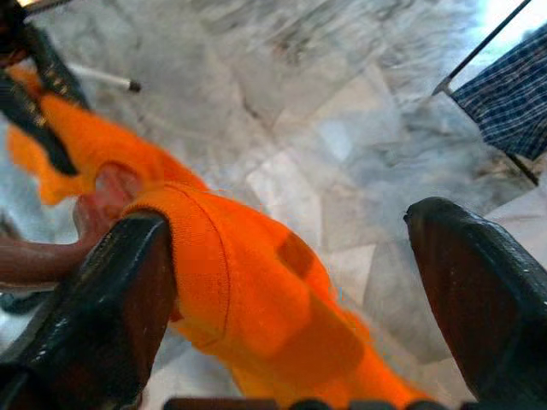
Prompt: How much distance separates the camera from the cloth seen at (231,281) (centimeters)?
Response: It's about 10 cm away.

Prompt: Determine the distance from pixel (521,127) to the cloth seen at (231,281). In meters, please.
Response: Close to 0.68 m.

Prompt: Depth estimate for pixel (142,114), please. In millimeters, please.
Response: 939 mm, roughly.

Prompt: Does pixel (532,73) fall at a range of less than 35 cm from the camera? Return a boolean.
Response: False

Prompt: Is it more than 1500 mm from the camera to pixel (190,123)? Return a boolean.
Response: False

